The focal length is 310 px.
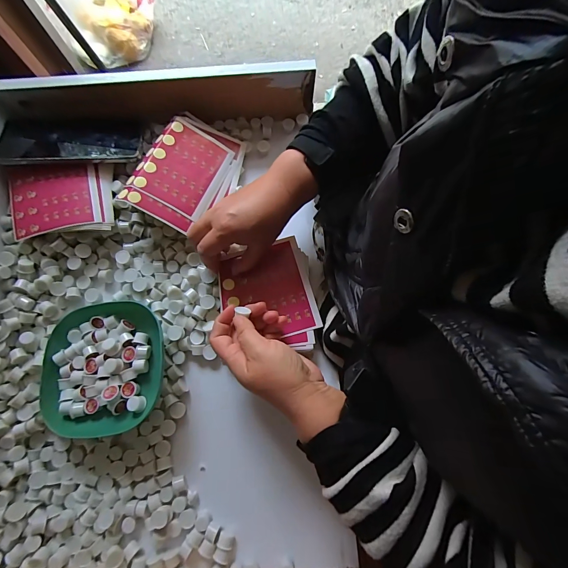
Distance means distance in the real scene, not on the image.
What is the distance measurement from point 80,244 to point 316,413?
33.9 cm

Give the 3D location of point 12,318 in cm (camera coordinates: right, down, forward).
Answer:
(-31.1, 3.9, 34.9)

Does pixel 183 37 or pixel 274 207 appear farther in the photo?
pixel 183 37

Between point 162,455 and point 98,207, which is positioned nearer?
point 162,455

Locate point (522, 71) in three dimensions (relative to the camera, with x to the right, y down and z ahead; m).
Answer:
(0.092, -0.082, 0.120)

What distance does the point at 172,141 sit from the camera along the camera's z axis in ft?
1.239

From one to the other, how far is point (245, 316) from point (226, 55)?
123.6cm

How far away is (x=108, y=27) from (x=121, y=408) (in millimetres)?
1246

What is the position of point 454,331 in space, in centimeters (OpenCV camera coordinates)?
(8.6, 2.4, 15.7)

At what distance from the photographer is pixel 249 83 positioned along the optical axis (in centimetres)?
38.0

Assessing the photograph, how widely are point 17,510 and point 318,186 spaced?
463 mm

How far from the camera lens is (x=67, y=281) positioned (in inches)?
14.97

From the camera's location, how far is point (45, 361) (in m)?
0.342

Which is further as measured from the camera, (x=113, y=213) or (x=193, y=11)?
(x=193, y=11)

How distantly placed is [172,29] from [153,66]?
18.0 cm

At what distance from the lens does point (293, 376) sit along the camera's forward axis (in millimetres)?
267

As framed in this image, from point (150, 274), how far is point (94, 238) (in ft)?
0.275

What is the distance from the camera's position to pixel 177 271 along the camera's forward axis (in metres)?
0.388

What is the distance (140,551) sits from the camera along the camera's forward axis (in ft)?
1.059

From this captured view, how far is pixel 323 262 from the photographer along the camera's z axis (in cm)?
39.0

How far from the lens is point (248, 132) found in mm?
430
